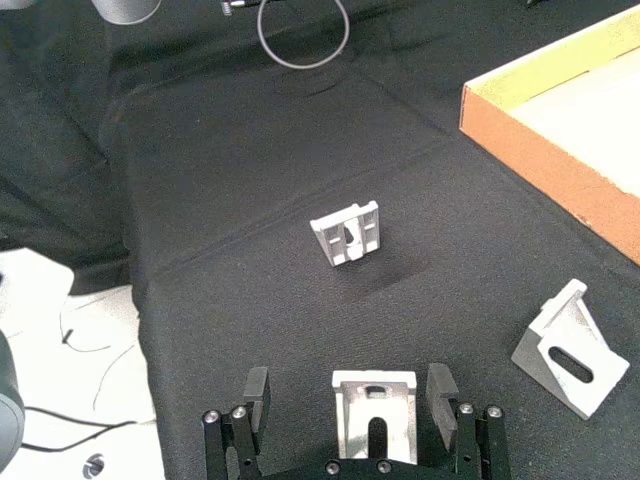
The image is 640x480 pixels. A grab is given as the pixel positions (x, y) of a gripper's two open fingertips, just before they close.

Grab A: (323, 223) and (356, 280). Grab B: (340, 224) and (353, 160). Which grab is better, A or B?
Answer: A

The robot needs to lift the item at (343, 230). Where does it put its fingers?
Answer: [[316, 279], [386, 215]]

